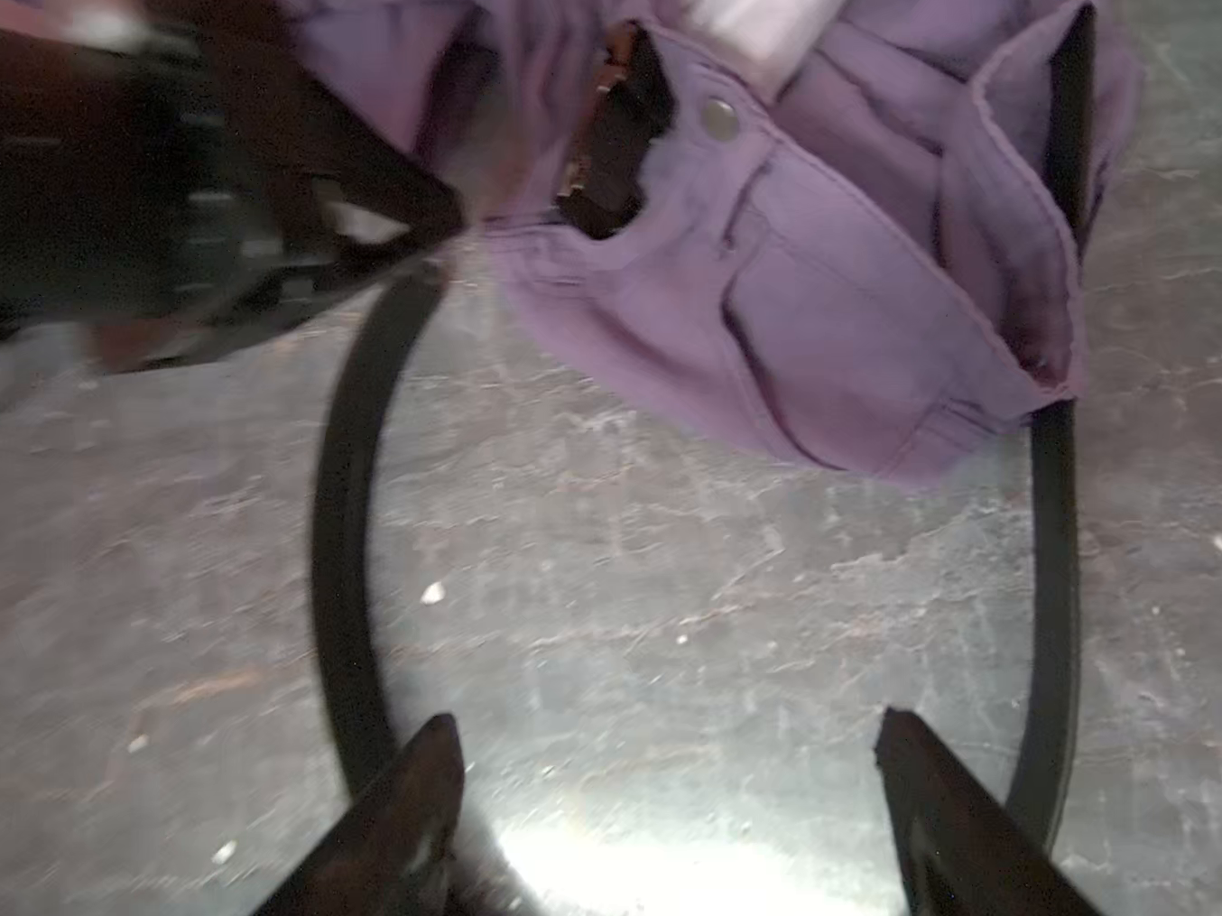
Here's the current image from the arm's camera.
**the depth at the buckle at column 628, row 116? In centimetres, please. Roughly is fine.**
About 27 centimetres.

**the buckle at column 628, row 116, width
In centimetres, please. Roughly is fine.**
I'd say 3 centimetres.

